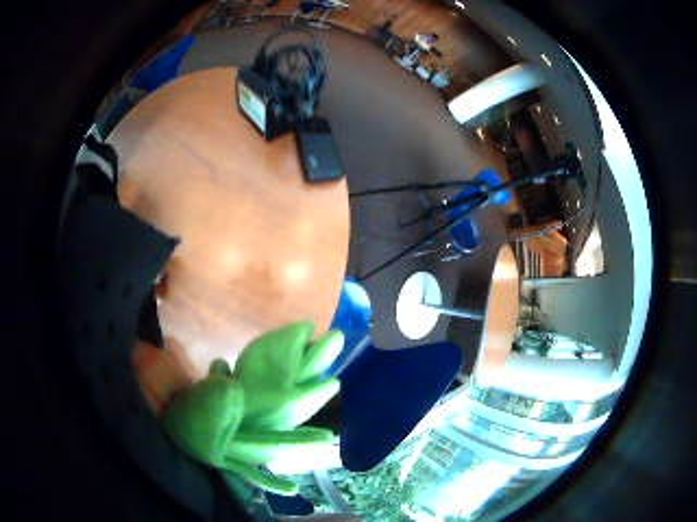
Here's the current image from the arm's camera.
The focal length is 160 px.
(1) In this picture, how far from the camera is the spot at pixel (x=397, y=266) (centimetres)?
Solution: 128.9 centimetres
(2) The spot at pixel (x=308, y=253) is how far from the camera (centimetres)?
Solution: 25.0 centimetres
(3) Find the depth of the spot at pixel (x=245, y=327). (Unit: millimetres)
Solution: 195 millimetres
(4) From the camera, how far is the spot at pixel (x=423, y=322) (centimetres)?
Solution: 136.6 centimetres
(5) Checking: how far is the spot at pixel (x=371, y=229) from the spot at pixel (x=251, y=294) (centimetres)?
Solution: 105.8 centimetres
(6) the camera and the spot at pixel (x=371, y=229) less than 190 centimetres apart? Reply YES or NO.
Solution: YES
